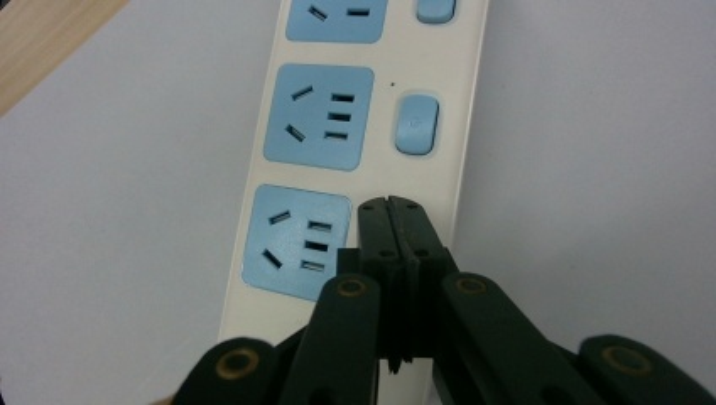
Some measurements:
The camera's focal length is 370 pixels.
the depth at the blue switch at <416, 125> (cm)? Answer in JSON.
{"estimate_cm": 11.0}

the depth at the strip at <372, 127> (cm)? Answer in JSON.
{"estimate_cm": 11.5}

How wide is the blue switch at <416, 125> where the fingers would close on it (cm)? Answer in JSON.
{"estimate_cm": 1.2}

